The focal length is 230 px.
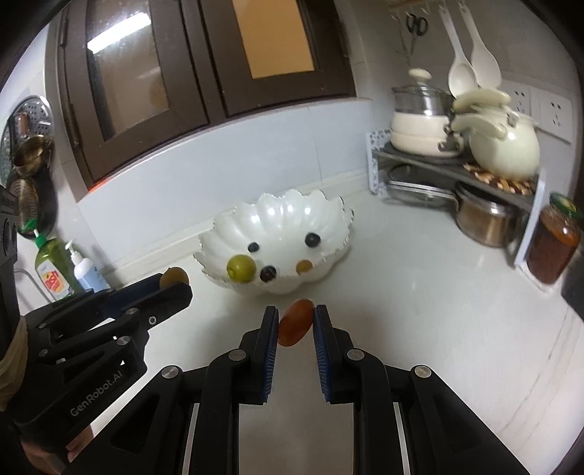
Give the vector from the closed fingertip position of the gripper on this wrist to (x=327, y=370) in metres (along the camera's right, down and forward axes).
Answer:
(0.011, 0.007, -0.055)

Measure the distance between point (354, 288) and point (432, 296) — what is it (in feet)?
0.395

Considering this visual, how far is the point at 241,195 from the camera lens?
0.493 meters

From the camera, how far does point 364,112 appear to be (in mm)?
478

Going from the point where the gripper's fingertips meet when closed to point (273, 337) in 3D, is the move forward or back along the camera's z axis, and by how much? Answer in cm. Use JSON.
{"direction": "back", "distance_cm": 3.2}

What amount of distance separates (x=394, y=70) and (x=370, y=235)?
1.587 feet

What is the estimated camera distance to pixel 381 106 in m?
0.480

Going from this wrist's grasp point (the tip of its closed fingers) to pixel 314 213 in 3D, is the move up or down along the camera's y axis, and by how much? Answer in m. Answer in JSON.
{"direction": "up", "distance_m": 0.114}

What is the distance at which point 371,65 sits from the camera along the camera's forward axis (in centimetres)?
40.7

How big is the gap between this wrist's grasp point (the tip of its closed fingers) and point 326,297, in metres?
0.204

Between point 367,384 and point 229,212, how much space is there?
493mm

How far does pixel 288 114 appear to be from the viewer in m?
0.429

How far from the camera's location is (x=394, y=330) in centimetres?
25.5

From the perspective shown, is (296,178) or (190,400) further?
(296,178)

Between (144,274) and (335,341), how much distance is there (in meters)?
0.555

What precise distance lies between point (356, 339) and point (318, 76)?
59.3 centimetres

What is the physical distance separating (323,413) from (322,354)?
17.0 cm

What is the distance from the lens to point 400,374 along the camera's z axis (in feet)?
0.223

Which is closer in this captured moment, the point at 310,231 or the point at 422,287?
the point at 422,287

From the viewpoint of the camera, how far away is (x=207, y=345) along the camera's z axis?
29.2 centimetres

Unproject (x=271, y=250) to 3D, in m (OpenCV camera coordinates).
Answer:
(-0.046, -0.001, 0.435)

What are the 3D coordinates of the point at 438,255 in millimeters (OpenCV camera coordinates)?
(251, 8, 338)

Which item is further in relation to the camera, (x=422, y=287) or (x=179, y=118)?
(x=179, y=118)

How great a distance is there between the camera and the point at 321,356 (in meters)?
0.085

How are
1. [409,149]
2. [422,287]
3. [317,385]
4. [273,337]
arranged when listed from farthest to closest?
1. [409,149]
2. [422,287]
3. [317,385]
4. [273,337]

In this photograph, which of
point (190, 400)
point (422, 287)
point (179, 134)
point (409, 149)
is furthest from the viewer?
point (179, 134)

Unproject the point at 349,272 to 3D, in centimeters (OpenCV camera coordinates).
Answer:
(8.8, 3.4, 35.7)
